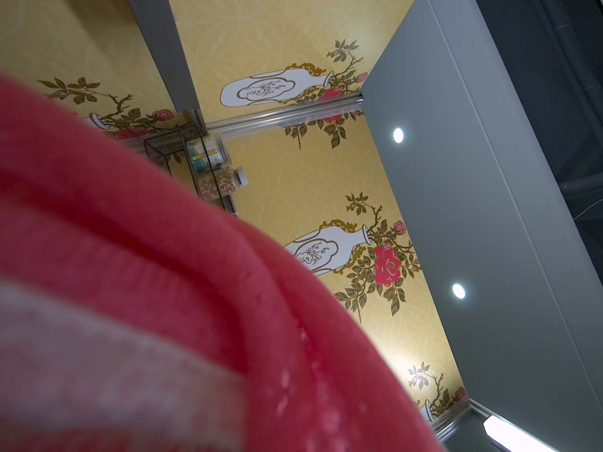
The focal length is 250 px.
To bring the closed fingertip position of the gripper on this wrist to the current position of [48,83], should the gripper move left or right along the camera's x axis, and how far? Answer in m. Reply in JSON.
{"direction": "left", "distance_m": 0.458}

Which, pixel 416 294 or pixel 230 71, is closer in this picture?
pixel 230 71

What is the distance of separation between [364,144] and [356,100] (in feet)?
0.500

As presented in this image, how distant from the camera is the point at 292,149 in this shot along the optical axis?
0.843 m

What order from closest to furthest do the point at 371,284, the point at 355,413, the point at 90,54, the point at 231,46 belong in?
1. the point at 355,413
2. the point at 90,54
3. the point at 231,46
4. the point at 371,284

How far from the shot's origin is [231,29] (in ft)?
1.624

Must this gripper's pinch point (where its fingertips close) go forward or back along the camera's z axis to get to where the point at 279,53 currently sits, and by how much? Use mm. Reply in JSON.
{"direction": "forward", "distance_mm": 499}

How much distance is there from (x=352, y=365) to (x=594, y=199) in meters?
2.079

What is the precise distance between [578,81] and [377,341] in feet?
5.681

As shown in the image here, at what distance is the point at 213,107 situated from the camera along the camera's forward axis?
0.705 meters

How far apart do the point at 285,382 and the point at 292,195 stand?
0.756 metres

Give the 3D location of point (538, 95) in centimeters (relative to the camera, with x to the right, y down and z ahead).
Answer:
(142.2, -73.4, 139.3)

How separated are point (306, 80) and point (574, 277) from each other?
1.877m

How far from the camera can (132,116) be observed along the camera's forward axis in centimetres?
63.2

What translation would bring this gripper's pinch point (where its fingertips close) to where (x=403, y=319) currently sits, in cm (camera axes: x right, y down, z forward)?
(33.4, 24.4, 73.1)

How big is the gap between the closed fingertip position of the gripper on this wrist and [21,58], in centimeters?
63.1

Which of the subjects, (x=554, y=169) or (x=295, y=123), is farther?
(x=554, y=169)

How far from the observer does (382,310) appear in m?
0.817

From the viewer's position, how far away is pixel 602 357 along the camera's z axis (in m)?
1.394

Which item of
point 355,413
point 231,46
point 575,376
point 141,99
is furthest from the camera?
point 575,376

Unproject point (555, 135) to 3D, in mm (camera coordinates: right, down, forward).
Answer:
(1504, -500, 1376)

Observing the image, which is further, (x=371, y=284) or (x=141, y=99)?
(x=371, y=284)

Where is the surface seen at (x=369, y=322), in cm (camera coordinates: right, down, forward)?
(22.1, 28.8, 80.2)

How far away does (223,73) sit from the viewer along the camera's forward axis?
59.6cm

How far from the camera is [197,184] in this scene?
0.643m

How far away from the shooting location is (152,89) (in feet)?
1.876

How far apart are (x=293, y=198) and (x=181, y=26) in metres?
0.477
